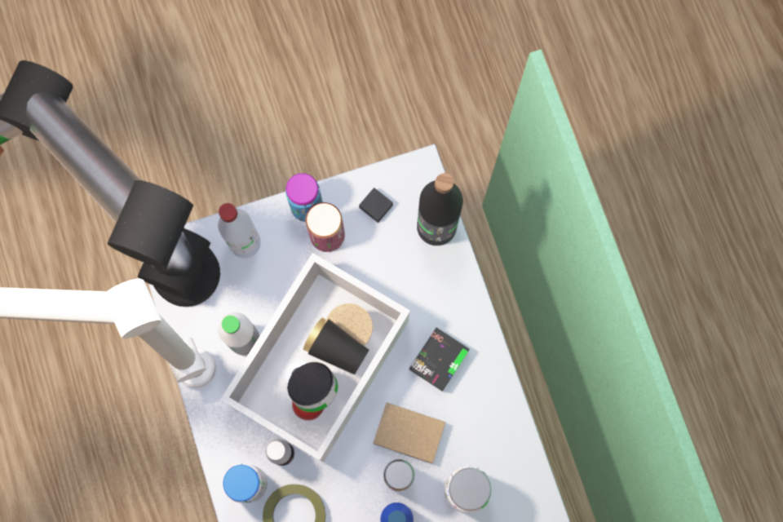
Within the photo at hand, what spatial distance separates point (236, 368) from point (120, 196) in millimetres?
490

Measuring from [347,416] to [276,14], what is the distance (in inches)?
54.06

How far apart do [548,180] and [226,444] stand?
2.470 feet

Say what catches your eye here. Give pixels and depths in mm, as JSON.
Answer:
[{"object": "box", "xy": [439, 359], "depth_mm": 2026}, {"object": "can", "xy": [312, 387], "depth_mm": 1940}]

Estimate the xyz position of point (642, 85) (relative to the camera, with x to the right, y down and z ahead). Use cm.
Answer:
(64.9, -45.5, 289.3)

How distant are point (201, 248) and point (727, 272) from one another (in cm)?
144.3

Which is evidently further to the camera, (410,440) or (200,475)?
(200,475)

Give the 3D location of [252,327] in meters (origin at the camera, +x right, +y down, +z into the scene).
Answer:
(-0.242, 0.115, 1.941)

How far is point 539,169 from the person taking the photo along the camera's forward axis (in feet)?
6.768

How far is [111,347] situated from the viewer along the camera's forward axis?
2.747m

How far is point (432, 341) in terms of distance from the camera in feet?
6.671

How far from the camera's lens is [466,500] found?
6.190 feet

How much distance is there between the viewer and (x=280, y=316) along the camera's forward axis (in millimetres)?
1951

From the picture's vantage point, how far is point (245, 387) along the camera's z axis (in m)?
2.016

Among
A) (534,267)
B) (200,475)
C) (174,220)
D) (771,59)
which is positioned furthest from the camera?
(771,59)

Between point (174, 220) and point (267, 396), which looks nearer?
point (174, 220)

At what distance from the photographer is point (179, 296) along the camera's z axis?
6.704ft

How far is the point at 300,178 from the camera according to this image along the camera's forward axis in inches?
78.47
